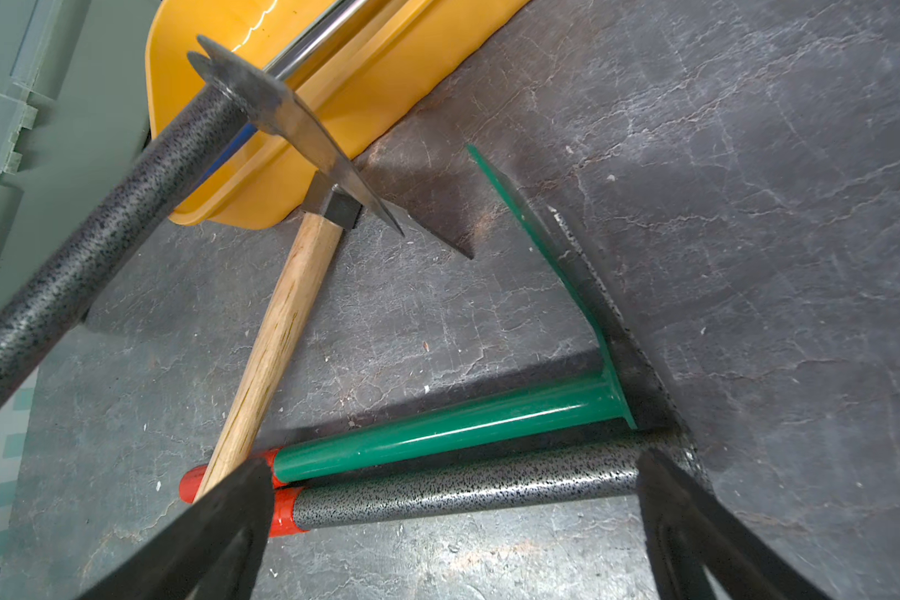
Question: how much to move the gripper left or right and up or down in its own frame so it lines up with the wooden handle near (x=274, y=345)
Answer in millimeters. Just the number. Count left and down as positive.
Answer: [123, 67]

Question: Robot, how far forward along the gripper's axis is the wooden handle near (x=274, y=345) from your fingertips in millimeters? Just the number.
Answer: 145

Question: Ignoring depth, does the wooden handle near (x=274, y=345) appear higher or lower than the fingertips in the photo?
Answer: higher

